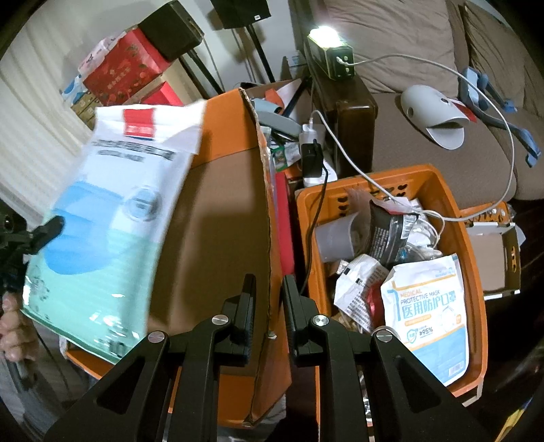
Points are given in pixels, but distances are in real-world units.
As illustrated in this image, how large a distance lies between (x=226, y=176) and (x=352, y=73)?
34.1 cm

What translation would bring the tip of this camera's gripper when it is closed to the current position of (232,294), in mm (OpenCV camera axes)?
(-34, 28, 60)

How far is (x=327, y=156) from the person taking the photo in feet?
1.445

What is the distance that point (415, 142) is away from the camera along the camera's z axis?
0.404 meters

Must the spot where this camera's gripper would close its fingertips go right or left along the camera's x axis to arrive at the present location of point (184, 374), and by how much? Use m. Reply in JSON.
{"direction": "left", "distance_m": 0.026}

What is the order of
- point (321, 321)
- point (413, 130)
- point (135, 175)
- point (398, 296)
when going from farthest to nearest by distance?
point (413, 130) → point (398, 296) → point (135, 175) → point (321, 321)

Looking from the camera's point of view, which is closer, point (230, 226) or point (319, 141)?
point (230, 226)

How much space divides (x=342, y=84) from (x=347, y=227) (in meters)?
0.303

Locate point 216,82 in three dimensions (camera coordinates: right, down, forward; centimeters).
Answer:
(-21.3, -60.9, 71.7)

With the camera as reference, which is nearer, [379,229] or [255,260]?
[255,260]

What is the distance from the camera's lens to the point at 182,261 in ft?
0.727

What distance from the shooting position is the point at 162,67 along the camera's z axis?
488 millimetres

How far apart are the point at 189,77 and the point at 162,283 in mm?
895

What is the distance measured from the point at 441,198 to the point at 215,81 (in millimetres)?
893

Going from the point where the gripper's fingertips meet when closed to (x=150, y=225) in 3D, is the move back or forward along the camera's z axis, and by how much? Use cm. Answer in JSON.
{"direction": "forward", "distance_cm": 2.8}

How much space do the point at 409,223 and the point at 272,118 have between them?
1.532 ft

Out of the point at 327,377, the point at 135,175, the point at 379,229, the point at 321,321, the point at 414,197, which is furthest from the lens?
the point at 414,197

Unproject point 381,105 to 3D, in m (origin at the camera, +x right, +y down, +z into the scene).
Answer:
(0.349, -0.364, 0.486)

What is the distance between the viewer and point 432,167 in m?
0.243

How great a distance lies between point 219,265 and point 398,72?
760 mm

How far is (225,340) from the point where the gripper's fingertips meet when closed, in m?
0.060

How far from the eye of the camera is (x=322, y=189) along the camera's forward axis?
0.294 metres

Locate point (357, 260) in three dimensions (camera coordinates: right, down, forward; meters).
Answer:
(0.114, 0.044, 0.244)

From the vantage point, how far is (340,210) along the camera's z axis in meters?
0.325

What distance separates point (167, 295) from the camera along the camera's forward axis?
0.674ft

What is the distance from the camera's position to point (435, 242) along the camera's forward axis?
24.6cm

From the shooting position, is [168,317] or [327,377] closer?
[327,377]
